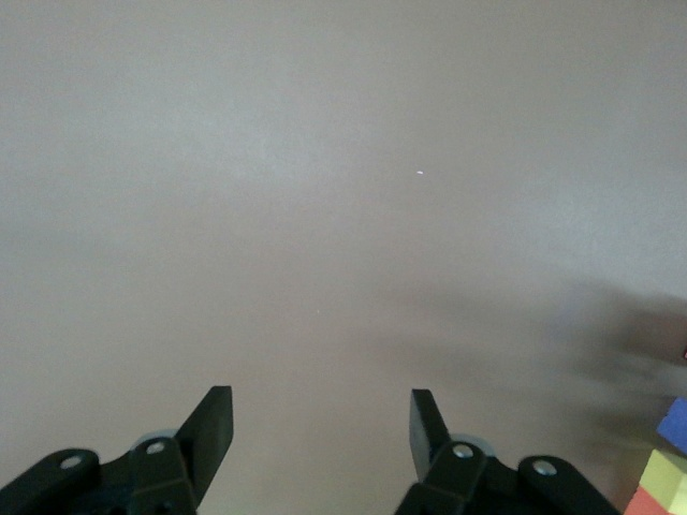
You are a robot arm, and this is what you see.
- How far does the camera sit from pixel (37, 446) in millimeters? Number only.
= 647
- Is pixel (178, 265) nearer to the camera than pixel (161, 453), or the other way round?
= pixel (161, 453)
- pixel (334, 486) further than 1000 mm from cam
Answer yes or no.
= No.
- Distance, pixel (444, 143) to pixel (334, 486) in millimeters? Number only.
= 535
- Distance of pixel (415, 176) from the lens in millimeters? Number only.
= 574
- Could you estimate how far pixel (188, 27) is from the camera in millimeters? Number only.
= 560
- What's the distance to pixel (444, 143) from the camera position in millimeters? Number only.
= 568
